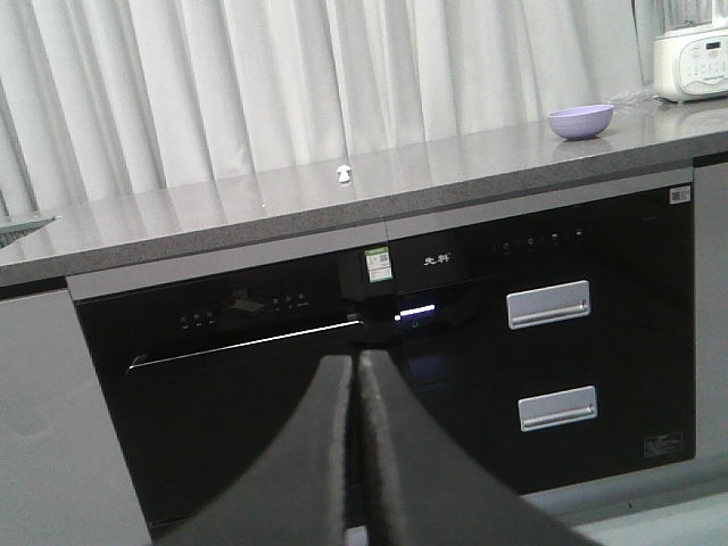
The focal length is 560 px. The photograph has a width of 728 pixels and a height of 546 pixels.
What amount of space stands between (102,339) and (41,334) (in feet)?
0.354

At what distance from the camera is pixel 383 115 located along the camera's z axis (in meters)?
1.614

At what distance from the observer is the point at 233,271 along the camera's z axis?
1.009 meters

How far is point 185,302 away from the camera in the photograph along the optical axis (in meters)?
1.023

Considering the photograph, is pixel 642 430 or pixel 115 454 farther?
pixel 642 430

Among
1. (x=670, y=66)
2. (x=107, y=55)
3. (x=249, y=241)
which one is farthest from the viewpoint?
(x=107, y=55)

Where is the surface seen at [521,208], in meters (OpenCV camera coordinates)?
(0.310, -0.074, 1.029)

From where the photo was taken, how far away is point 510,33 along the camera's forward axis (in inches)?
61.75

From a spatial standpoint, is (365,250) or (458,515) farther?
(365,250)

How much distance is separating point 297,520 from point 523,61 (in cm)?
170.3

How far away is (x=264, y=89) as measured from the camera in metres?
1.569

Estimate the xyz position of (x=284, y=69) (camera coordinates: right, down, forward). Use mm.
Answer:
(-185, -496, 1558)

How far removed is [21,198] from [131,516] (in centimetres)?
97.5

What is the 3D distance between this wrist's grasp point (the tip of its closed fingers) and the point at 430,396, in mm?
1057

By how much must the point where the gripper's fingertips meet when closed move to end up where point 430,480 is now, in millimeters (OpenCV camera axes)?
(10, 0, -47)

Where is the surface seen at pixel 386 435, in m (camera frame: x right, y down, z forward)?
(0.005, 0.029, 0.087)

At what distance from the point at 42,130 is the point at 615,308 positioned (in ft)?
5.032

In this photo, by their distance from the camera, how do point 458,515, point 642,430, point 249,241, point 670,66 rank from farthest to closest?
point 670,66 > point 642,430 > point 249,241 > point 458,515

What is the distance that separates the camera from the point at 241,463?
1136mm

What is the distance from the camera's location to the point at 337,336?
106.7cm

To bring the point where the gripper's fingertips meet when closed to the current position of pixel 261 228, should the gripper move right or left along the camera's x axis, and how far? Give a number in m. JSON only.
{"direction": "left", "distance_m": 0.160}

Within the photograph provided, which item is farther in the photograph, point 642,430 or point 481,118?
point 481,118

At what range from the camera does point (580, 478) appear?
1.211m

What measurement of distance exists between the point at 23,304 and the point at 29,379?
0.490 feet

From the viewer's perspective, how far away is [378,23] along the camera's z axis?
1.540m

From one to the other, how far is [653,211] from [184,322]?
2.962ft

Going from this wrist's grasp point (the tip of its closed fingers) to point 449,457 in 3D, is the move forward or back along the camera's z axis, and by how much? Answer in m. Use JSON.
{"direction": "back", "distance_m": 0.038}
